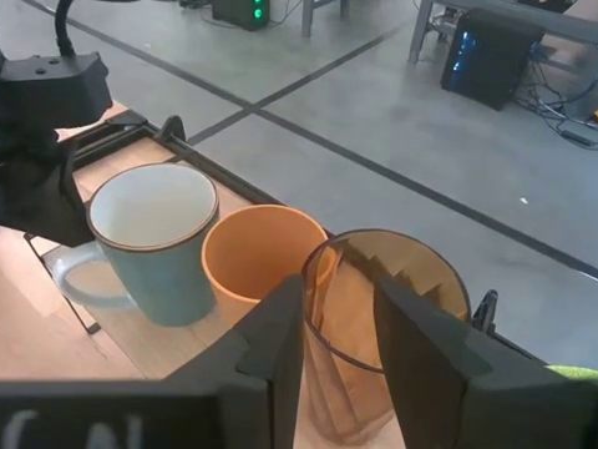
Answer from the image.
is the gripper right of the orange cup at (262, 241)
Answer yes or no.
yes
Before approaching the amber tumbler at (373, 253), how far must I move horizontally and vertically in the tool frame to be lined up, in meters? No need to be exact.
right by 0.03 and down by 0.05
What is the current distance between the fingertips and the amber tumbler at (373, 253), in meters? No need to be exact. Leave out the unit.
0.14
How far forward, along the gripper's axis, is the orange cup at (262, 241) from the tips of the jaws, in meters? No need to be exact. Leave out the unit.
0.18
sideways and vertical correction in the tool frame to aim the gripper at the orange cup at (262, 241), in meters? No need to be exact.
left by 0.05 and down by 0.06
